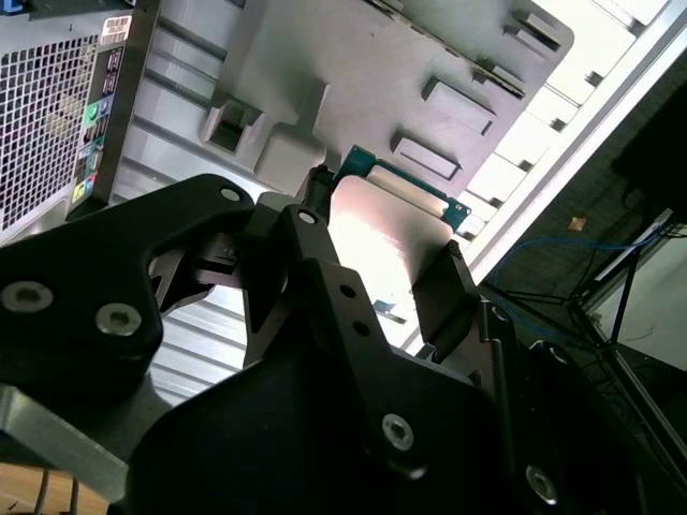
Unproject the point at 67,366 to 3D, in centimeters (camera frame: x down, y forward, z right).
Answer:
(1.6, 6.0, -3.9)

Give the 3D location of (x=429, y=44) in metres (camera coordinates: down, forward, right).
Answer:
(-0.151, 0.304, 0.063)

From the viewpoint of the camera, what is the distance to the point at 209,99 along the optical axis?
0.33 m

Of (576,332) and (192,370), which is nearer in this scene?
(192,370)

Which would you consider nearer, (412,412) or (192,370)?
(412,412)

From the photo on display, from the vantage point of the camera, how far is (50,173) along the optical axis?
0.28 metres

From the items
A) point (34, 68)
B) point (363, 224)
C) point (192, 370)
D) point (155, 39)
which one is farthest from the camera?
point (192, 370)

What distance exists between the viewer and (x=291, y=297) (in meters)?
0.10

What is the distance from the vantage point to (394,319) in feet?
1.58

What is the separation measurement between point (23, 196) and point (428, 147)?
283 mm

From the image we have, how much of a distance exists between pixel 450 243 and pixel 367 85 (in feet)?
0.69

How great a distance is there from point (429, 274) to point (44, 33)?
21.8cm

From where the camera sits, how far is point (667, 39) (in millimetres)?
305

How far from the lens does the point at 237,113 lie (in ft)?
1.06

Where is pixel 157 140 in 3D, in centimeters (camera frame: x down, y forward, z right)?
(-9.5, 35.1, -15.3)

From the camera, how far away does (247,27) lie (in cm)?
29.9

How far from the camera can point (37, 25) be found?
19.9 cm

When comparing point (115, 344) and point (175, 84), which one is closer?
point (115, 344)

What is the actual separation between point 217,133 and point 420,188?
21.0 centimetres

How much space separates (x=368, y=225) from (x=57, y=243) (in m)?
0.10

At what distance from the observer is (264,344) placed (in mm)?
102

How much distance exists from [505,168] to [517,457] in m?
0.33

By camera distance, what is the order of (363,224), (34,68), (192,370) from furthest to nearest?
(192,370) > (34,68) > (363,224)
